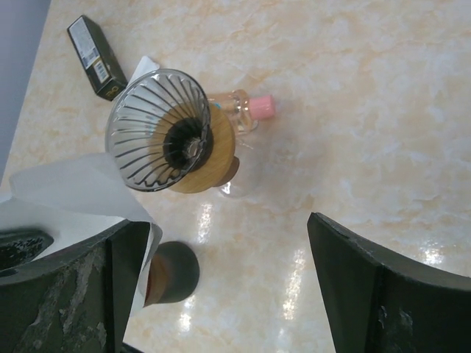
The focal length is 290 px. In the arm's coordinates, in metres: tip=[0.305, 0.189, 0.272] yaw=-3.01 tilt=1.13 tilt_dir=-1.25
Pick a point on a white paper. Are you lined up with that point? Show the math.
White paper: pixel (74, 198)
Spot straight below the gripper: (305, 234)
Gap right in the picture ≈ -0.072 m
Gap up in the picture ≈ 0.008 m
Picture right, in the arm's axes = (cos(yaw), sin(yaw)) = (cos(-3.01), sin(-3.01)) = (-0.991, -0.131)
Picture up, in the arm's axes = (-sin(yaw), cos(yaw)) = (0.131, -0.991)
Move = gap right × picture right + gap up × picture up = -0.072 × (-0.991, -0.131) + 0.008 × (0.131, -0.991) = (0.072, 0.002) m
New position = tip + move = (0.305, 0.189) + (0.072, 0.002) = (0.377, 0.191) m
Length of the move = √(0.072² + 0.002²) = 0.072 m
Lined up (within 0.02 m)? 0.072 ≥ 0.02, so no
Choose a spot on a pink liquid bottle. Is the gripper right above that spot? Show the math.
Pink liquid bottle: pixel (244, 110)
Spot straight below the gripper: (305, 234)
Gap right in the picture ≈ -0.066 m
Gap up in the picture ≈ 0.166 m
Picture right, in the arm's axes = (cos(yaw), sin(yaw)) = (cos(-3.01), sin(-3.01)) = (-0.991, -0.131)
Picture up, in the arm's axes = (-sin(yaw), cos(yaw)) = (0.131, -0.991)
Move = gap right × picture right + gap up × picture up = -0.066 × (-0.991, -0.131) + 0.166 × (0.131, -0.991) = (0.087, -0.156) m
New position = tip + move = (0.305, 0.189) + (0.087, -0.156) = (0.392, 0.033) m
Length of the move = √(0.087² + (-0.156)²) = 0.179 m
Lined up (within 0.02 m)? 0.179 ≥ 0.02, so no
